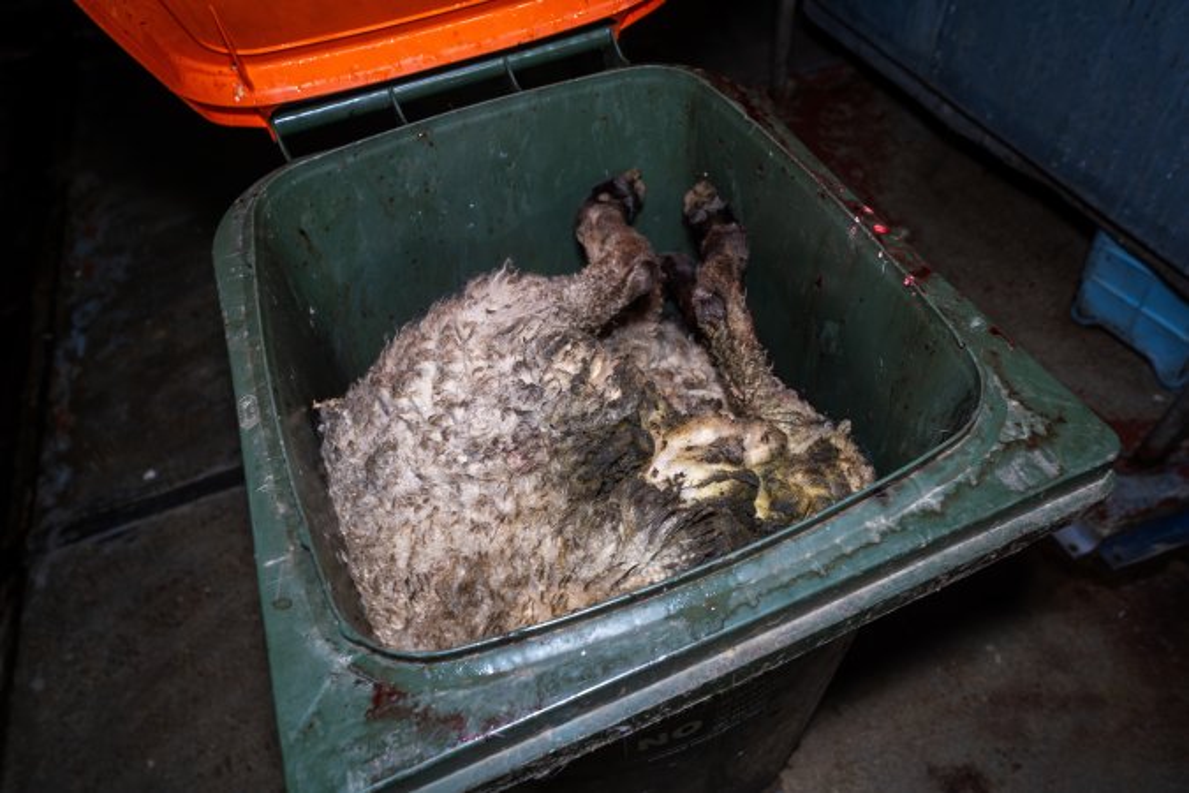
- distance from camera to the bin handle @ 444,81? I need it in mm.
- About 977 millimeters.
